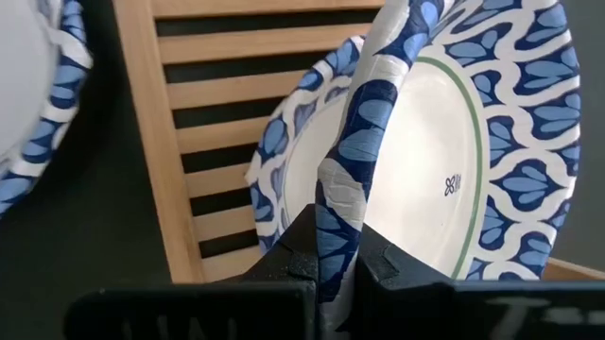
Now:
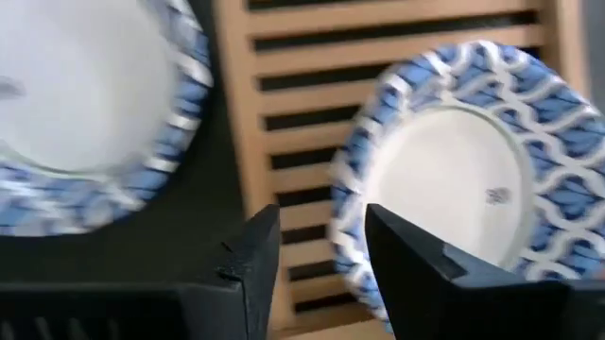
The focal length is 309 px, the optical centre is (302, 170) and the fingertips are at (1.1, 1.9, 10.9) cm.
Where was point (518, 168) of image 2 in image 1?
[476, 149]
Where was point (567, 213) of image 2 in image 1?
[519, 200]
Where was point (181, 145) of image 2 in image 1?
[51, 142]
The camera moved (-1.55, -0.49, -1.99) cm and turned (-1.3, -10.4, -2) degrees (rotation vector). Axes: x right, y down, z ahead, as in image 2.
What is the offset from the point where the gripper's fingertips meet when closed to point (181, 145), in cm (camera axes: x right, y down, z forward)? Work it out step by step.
Same point in image 1: (51, 142)
Lens distortion: small
With the camera's turn undone = (51, 142) rotated by (1.3, 10.4, 2) degrees = (134, 132)
Shift in x = 134 - 181 = -47 px
Pixels from centre = 134 - 302 = -168 px
Depth = (focal length * move right - pixels from centre * move ahead) / shift = (309 * (-1.55) - (-168) * (-1.99)) / (-47) = (-478.95 - 334.32) / (-47) = -813.27 / (-47) = 17.3 cm
Right of the camera = (x - centre x) * depth / focal length = (181 - 302) * 17.3 / 309 = -6.8 cm
Down from the camera = (y - centre y) * depth / focal length = (145 - 170) * 17.3 / 309 = -1.4 cm
Offset = (right, down, depth) - fingertips = (-6.8, -1.4, 17.3) - (1.1, 1.9, 10.9) = (-7.9, -3.3, 6.4) cm
If I closed now, would that point be between the fingertips? no
